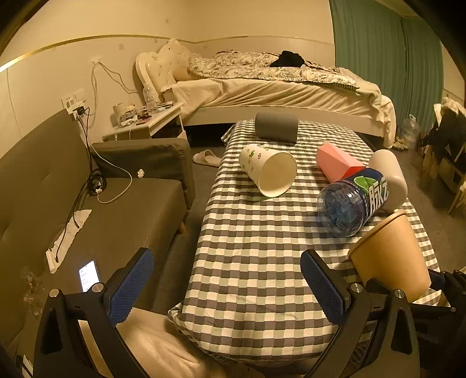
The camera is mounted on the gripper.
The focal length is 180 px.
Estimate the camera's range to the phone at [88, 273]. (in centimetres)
Looks like 38.1 cm.
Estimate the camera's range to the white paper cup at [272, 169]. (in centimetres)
Looks like 24.7 cm.
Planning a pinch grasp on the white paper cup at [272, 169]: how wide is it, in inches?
Maybe 2.5 in.
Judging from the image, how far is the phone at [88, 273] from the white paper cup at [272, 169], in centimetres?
My estimate is 56.3 cm.
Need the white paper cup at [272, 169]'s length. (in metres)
Probably 0.091 m.
